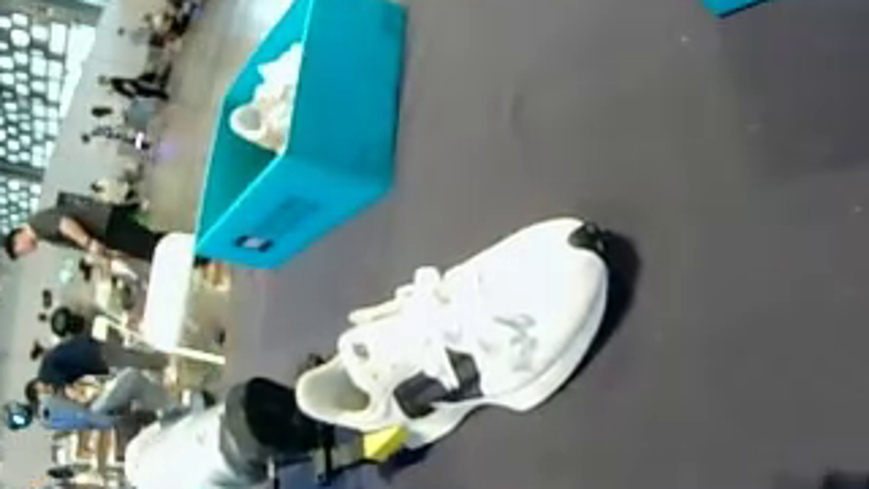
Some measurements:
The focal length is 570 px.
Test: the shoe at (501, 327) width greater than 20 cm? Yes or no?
no

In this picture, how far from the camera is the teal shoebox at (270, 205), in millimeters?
about 661 mm

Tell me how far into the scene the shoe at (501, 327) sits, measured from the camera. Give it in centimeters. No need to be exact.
about 37 cm

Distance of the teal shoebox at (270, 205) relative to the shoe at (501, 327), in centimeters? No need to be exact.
about 43 cm

